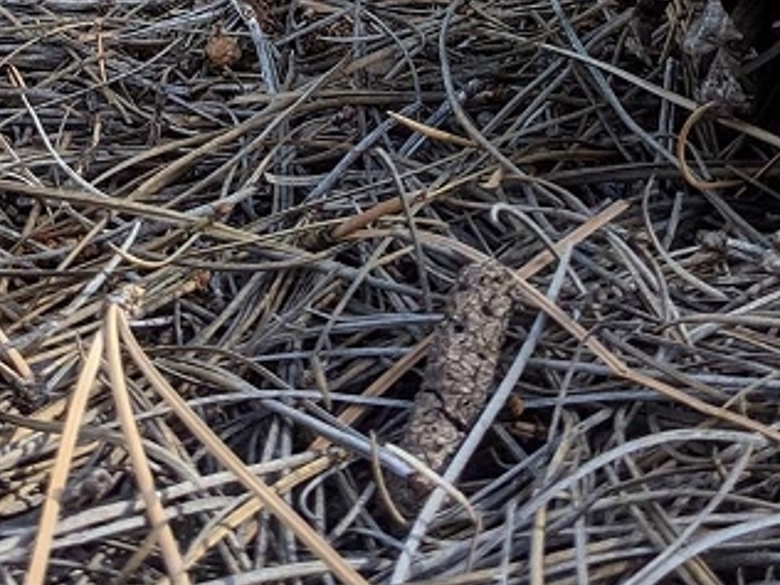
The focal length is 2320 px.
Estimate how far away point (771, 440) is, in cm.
34.3
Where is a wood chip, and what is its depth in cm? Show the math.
Location: (460, 366)
Opposite edges: (415, 494), (494, 262)
Apparent size = sqrt((494 - 415)**2 + (494 - 262)**2) = 245 px
True size ~ 3.8 cm
Distance from the camera = focal length * true size / apparent size = 2320 * 3.8 / 245 = 36.0 cm
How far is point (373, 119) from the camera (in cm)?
41.4
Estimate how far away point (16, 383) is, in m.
0.362
